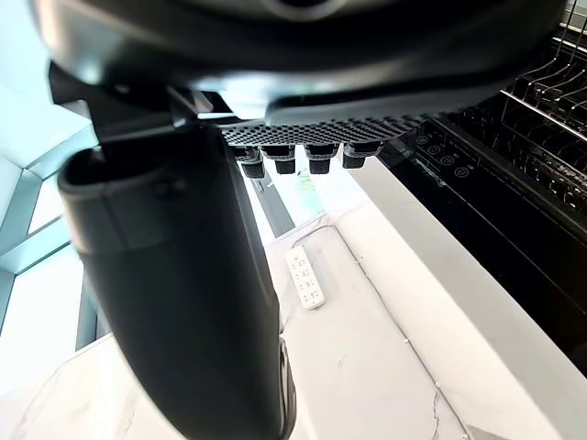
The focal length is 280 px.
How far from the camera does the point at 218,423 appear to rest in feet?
0.22

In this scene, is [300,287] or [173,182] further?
[300,287]

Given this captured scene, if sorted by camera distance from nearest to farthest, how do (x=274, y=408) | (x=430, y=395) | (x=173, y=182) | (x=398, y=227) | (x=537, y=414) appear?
(x=173, y=182)
(x=274, y=408)
(x=537, y=414)
(x=398, y=227)
(x=430, y=395)

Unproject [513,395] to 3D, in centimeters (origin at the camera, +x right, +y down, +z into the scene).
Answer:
(16.1, 13.0, 20.5)

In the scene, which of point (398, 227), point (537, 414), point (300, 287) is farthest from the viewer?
point (300, 287)

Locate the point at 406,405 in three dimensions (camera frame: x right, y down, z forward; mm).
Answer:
(248, 417, 632)

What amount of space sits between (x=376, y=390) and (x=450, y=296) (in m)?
0.56

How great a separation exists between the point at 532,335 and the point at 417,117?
216mm

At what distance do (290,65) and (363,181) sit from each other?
0.29m

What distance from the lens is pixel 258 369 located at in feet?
0.23

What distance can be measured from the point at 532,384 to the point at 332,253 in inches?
28.63

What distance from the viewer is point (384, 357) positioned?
69.8 centimetres

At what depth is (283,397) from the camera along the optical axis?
8.3cm

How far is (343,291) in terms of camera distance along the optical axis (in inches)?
32.49

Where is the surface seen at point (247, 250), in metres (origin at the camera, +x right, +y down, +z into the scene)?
(-0.012, 0.006, 0.064)

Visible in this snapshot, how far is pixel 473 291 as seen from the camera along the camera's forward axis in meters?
0.22

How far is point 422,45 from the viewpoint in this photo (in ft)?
0.14

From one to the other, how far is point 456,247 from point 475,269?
0.91 inches

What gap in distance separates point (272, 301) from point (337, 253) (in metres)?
0.83

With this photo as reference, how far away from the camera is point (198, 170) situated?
5.1 cm

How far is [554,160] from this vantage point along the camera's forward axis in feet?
1.05

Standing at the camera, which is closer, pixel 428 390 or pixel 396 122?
pixel 396 122
